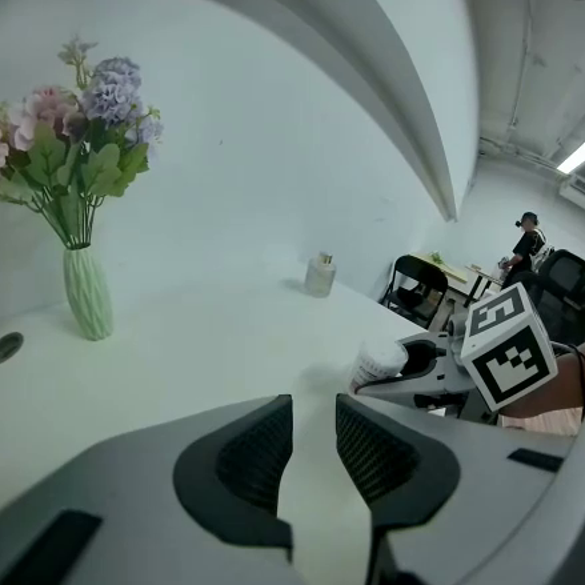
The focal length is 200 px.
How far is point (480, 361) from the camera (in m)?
0.124
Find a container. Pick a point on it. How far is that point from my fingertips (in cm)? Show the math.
Where the fingertips would meet: at (328, 388), depth ≈ 11.0 cm
Container: at (383, 359), depth ≈ 21.0 cm
Ahead = object depth - fingertip depth = 21.0 - 11.0 = 10.0 cm
Right of the fingertips ≈ 6.8 cm
Down from the fingertips ≈ 1.6 cm
Total distance = sqrt(ahead^2 + right^2 + down^2) = sqrt(10.0^2 + 6.8^2 + 1.6^2) = 12.2 cm
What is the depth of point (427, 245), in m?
2.430
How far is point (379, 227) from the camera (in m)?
1.057
